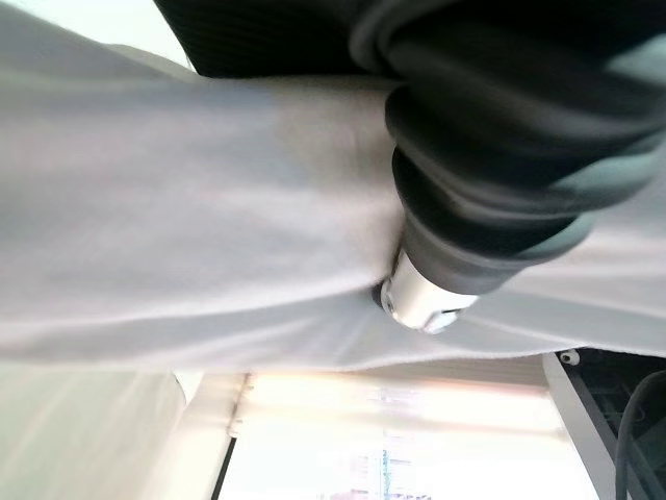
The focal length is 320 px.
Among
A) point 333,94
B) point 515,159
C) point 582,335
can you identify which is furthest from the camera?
point 582,335

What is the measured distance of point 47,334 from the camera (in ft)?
0.422

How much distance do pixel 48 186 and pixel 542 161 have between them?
5.25 inches

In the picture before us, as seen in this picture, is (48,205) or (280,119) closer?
(280,119)

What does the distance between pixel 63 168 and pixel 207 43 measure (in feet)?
0.212

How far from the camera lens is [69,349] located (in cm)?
13.3

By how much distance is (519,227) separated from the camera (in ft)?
0.218

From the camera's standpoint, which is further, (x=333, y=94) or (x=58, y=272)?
(x=58, y=272)

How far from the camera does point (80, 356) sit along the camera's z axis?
0.440 feet

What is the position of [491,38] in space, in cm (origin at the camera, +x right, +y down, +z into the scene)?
(2.0, -3.1, 4.5)

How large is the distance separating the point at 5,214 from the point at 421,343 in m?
0.146

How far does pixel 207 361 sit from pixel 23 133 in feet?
0.305

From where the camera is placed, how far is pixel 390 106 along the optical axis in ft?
0.219

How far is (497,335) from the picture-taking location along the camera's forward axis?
0.123 m

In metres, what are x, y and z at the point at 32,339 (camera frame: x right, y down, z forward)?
(-0.124, 0.028, 0.130)

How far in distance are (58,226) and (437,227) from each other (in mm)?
119

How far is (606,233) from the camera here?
92mm

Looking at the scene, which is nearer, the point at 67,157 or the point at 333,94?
the point at 333,94

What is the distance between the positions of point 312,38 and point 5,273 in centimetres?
13.0

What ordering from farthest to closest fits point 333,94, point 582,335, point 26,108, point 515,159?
point 582,335 → point 26,108 → point 333,94 → point 515,159

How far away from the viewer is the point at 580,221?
71 millimetres

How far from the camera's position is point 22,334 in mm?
129

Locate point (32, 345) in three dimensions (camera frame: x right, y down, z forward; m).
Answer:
(-0.126, 0.030, 0.132)
